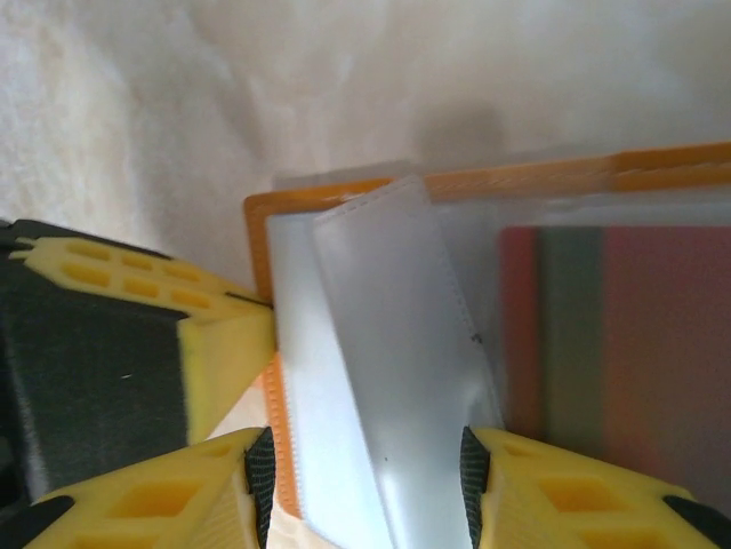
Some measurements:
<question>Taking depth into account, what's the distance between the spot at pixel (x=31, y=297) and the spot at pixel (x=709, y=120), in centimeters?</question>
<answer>Around 11.7 cm</answer>
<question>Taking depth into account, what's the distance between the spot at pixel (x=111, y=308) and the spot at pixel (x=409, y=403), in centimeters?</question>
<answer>Around 6.5 cm</answer>
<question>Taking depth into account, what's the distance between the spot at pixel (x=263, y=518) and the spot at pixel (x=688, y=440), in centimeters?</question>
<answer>Around 7.6 cm</answer>
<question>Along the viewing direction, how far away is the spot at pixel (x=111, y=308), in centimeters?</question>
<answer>Around 9.2 cm</answer>
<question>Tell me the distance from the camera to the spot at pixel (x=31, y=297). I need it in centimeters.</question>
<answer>Around 8.3 cm</answer>
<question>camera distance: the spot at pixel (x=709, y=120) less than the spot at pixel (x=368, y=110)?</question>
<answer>Yes</answer>
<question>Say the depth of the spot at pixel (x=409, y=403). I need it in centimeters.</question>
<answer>Around 9.6 cm</answer>
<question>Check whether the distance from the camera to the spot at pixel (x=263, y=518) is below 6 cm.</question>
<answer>No</answer>
